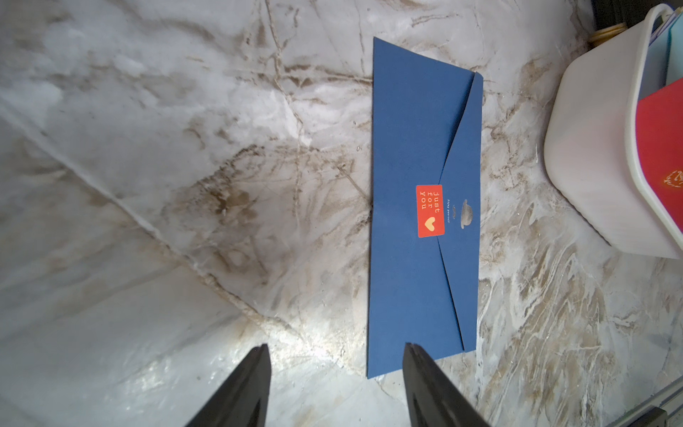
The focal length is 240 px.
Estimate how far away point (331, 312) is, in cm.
15.3
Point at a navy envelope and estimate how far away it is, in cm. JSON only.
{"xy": [428, 94], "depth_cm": 18.4}
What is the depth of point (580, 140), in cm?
20.7
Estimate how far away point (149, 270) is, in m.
0.12
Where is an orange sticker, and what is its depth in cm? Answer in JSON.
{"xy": [430, 194], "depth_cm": 18.5}
